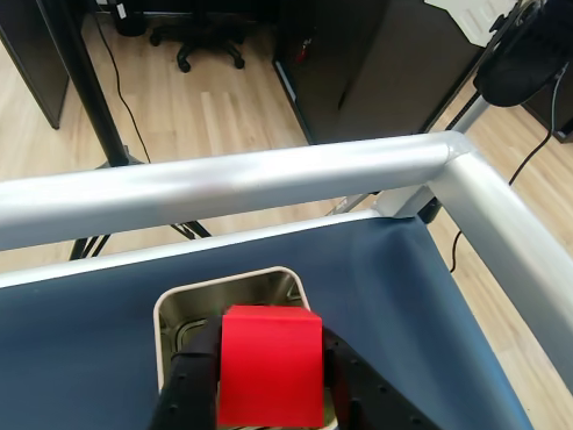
Operator: Estimate the camera's range to the cube seen at (269, 365). Answer in cm. Number only.
Robot: 10.5
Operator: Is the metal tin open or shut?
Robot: The metal tin is open at the top.
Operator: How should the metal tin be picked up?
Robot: Grip it by the rim
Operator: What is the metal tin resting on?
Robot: The dark blue surface
Operator: What is the distance between the camera and point (156, 174)? Answer in cm. Number only.
Robot: 17.5
Operator: From this vantage point, how far off is point (545, 296)? Answer in cm. Number only.
Robot: 19.6
